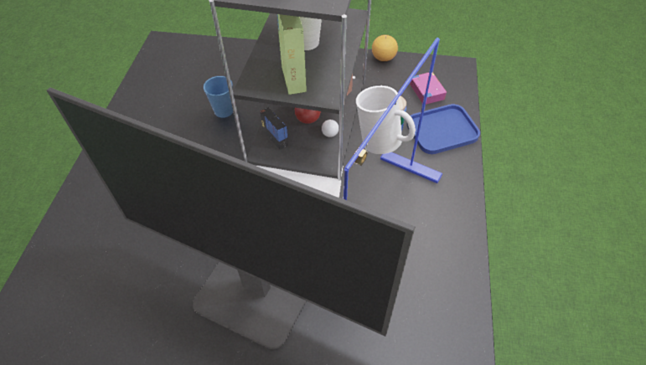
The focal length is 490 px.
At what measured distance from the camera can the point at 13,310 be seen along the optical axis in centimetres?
105.1

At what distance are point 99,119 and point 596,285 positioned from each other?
1.75 meters

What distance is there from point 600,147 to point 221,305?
1883mm

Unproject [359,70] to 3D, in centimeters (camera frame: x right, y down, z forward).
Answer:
(11.2, -34.2, 150.4)

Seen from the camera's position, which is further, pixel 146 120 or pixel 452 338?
pixel 146 120

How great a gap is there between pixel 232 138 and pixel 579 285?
135.2cm

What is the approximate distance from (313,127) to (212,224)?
563mm

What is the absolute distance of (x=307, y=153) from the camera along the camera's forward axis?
128.9 centimetres

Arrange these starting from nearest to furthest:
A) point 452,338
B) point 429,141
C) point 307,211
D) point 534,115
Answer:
1. point 307,211
2. point 452,338
3. point 429,141
4. point 534,115

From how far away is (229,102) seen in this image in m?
1.35

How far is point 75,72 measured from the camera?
2517 millimetres

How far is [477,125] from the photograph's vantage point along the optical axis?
136.1 cm

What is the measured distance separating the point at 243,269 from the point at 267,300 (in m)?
0.13

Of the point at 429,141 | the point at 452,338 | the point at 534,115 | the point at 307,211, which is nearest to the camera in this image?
the point at 307,211

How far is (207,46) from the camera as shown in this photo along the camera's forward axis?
5.190 ft

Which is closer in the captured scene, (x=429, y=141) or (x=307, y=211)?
(x=307, y=211)

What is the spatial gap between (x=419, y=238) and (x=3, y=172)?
1.89 meters

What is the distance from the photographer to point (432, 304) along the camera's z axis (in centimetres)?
105.0

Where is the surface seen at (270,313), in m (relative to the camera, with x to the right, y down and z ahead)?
(-0.111, 0.275, 1.030)

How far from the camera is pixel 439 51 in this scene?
2.59m

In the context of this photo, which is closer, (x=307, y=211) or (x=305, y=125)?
(x=307, y=211)

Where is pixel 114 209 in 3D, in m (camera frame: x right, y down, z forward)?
(-0.511, 0.067, 1.204)

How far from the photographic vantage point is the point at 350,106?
4.567 feet
